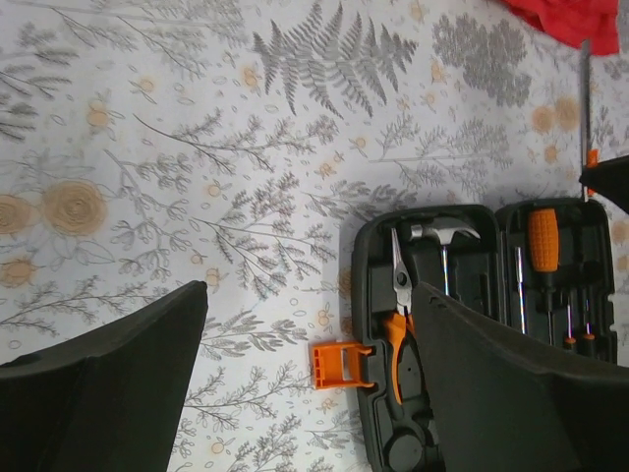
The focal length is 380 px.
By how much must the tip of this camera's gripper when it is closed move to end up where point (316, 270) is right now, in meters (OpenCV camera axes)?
(0.004, 0.006, 0.176)

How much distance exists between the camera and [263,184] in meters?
0.31

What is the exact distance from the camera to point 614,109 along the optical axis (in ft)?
1.48

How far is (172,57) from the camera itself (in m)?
0.28

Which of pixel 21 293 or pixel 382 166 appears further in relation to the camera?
pixel 382 166

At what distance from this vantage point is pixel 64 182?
261 mm

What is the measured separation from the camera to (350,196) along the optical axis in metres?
0.34

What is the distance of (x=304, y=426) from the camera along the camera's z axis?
1.060 feet

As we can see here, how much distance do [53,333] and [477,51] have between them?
1.457ft

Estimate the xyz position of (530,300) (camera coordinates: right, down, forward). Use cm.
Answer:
(21.1, 5.8, 37.5)

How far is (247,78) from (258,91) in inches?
0.54

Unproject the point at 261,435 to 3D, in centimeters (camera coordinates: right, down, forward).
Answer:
(-4.5, 15.8, 31.1)

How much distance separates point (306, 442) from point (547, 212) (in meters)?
0.32

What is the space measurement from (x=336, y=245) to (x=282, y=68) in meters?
0.15

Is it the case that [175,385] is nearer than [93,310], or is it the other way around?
[175,385]

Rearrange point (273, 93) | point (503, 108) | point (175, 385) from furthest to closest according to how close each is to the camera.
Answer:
point (503, 108)
point (273, 93)
point (175, 385)

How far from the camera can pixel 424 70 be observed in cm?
36.0

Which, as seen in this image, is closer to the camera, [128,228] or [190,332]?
[190,332]

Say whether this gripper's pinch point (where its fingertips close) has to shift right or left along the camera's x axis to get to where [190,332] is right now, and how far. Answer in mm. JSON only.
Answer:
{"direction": "left", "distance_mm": 39}

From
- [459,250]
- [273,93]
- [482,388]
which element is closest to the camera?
[482,388]

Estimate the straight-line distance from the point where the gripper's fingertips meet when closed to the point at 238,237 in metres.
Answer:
0.17

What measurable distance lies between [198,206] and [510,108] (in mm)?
332

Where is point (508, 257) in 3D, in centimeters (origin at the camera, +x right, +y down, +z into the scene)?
(18.1, 1.5, 35.8)

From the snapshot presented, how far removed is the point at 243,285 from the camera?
0.998 ft

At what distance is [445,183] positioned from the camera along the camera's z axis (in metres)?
0.37

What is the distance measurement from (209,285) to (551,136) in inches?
15.49

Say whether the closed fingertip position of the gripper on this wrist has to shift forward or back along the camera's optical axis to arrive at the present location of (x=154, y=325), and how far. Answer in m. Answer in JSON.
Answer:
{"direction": "back", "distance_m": 0.049}
